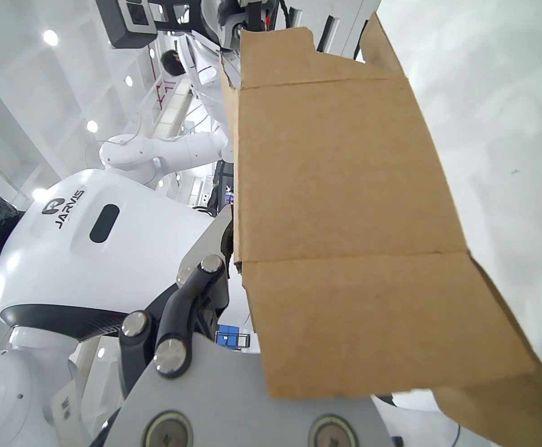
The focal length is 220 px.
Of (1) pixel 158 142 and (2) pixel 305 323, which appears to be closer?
(2) pixel 305 323

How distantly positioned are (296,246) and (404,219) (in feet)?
0.11

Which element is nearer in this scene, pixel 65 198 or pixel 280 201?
pixel 280 201

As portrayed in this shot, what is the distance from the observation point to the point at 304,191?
7.5 cm

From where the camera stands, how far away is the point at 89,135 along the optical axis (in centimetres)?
354.3

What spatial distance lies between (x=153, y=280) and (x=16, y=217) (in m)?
0.32

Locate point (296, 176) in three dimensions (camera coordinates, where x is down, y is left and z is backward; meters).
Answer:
(-0.017, -0.008, -0.077)

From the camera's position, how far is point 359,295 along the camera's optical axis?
0.06m

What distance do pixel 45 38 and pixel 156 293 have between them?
4747mm

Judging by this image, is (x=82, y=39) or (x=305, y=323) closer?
(x=305, y=323)

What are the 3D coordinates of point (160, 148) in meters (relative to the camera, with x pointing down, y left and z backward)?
(-0.182, 0.274, -0.505)

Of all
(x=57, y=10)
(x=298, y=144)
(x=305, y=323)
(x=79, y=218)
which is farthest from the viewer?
(x=57, y=10)

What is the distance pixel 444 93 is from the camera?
0.29 metres

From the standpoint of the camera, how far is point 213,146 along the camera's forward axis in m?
0.55

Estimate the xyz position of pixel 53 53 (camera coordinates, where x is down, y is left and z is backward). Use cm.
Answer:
(-259.3, 331.6, -270.2)

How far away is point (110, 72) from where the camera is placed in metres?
3.82

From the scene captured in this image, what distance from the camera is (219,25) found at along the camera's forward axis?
0.18 m

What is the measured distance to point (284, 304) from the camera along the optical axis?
62mm

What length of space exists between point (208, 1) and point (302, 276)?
9.87 inches

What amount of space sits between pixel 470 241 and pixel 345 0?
861mm

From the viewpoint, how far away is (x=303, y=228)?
71mm

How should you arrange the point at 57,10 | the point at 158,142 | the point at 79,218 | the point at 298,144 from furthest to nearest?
the point at 57,10, the point at 158,142, the point at 79,218, the point at 298,144

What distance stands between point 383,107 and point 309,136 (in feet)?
0.10
